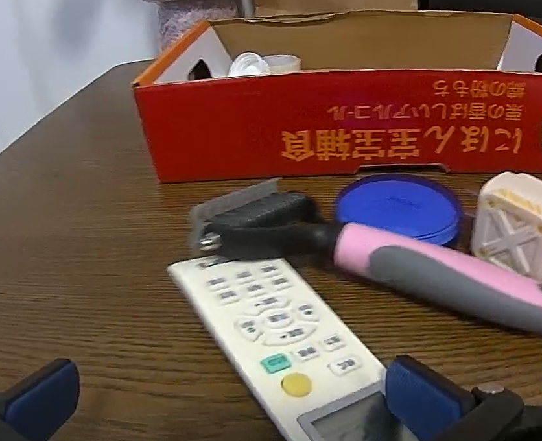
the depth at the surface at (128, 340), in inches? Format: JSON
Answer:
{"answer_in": 8.0}
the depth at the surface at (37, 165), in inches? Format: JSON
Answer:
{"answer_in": 15.0}
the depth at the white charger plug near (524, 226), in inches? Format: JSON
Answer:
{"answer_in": 7.6}
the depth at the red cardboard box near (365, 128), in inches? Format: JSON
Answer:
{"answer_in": 11.2}
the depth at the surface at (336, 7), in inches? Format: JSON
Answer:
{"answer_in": 21.2}
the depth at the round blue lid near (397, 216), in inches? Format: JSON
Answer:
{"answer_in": 9.4}
